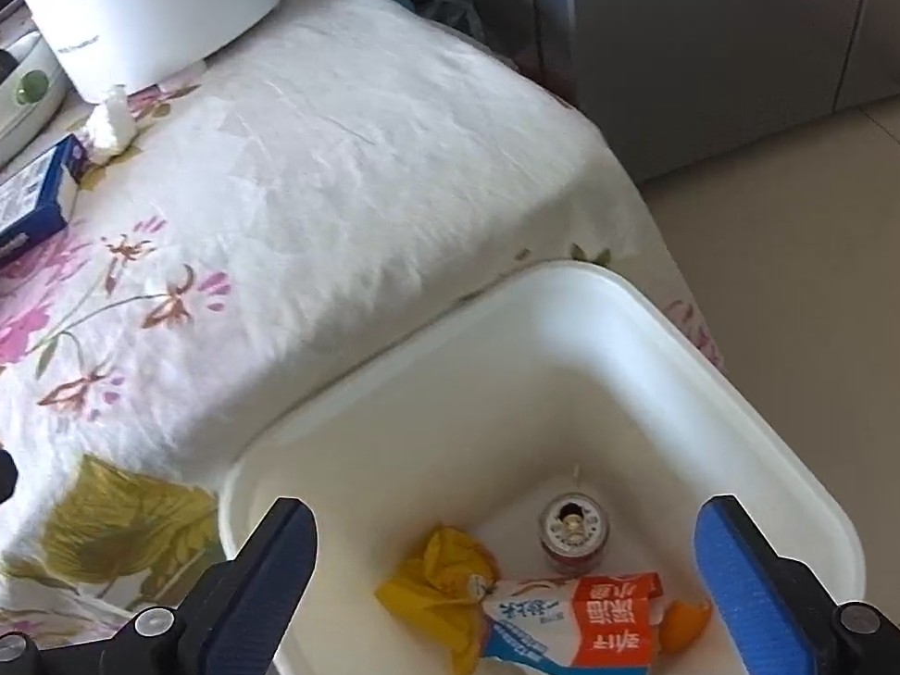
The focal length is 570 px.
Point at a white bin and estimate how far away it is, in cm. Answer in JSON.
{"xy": [773, 449], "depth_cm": 21.6}
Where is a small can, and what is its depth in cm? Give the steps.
Location: (576, 527)
Endpoints: (544, 550), (606, 514)
Span in pixels = √((606 − 544)² + (550 − 514)²) = 72 px
Physical span ≈ 5.0 cm
Depth = focal length × physical span ÷ span in pixels = 570 × 5.0 ÷ 72 = 39.6 cm
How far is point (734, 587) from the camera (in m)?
0.089
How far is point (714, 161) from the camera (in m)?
0.653
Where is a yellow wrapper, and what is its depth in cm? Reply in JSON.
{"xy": [437, 580], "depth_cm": 39.2}
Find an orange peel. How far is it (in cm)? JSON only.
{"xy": [684, 626], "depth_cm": 35.3}
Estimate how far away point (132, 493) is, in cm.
20.4
